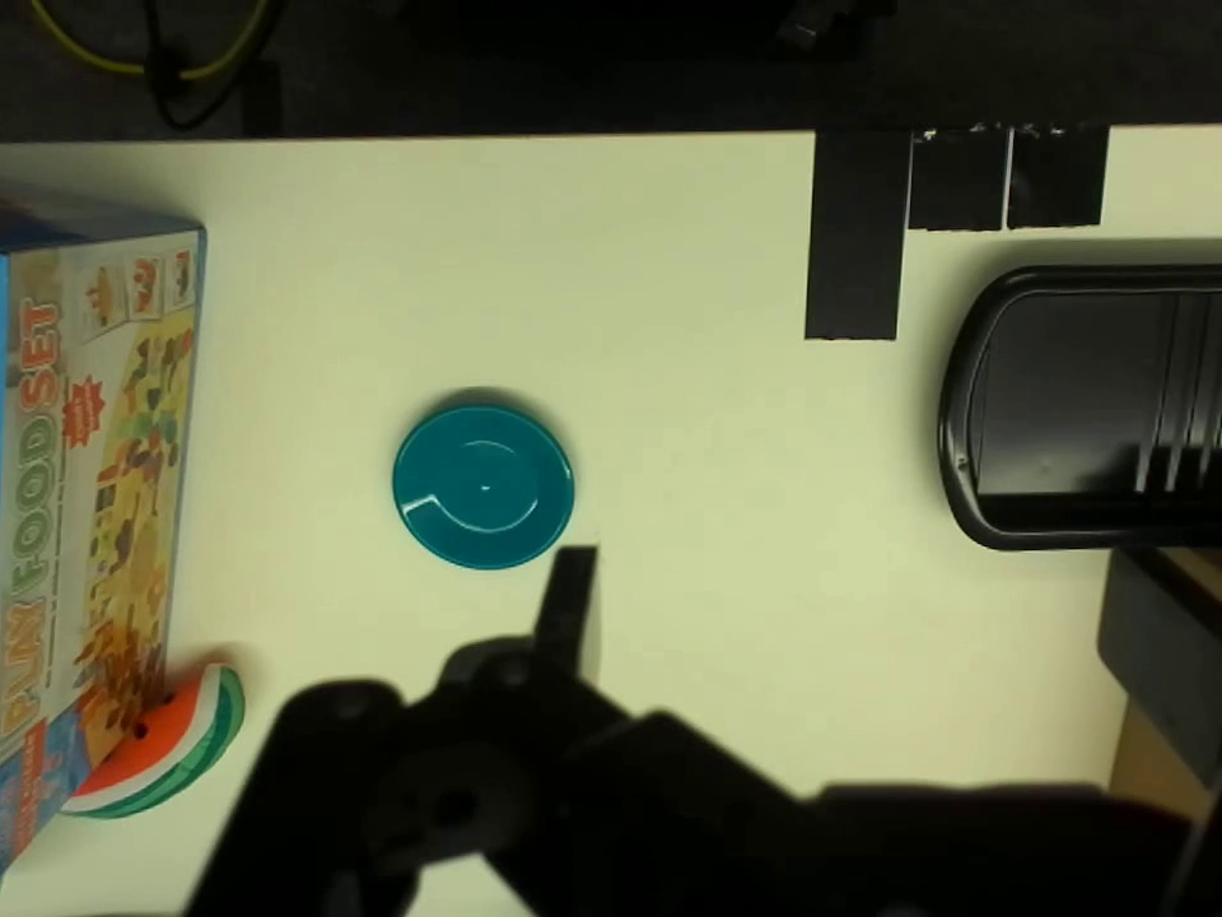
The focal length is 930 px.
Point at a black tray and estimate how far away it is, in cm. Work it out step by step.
Position in the image: (1180, 403)
Edges: (1180, 266), (1184, 543)
Size in pixels = √((1184 - 1180)² + (543 - 266)²) = 277 px
Actual size ≈ 14.8 cm
Depth = focal length · actual size / size in pixels = 930 · 14.8 / 277 = 49.7 cm
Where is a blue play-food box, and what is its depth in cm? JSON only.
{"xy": [21, 288], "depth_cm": 34.2}
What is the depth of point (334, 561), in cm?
53.6
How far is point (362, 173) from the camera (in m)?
0.477
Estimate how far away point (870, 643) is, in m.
0.561
